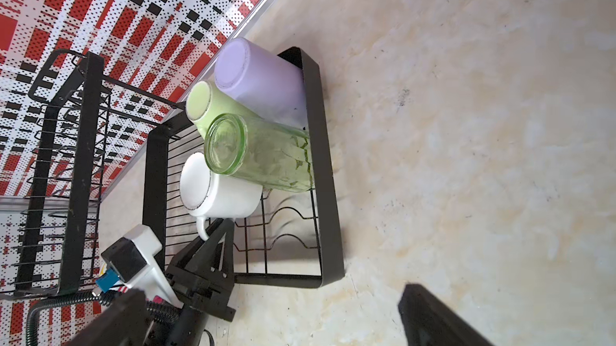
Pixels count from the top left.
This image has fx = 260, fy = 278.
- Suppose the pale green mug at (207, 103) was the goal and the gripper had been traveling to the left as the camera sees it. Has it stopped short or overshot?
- stopped short
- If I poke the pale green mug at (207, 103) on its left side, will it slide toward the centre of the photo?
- yes
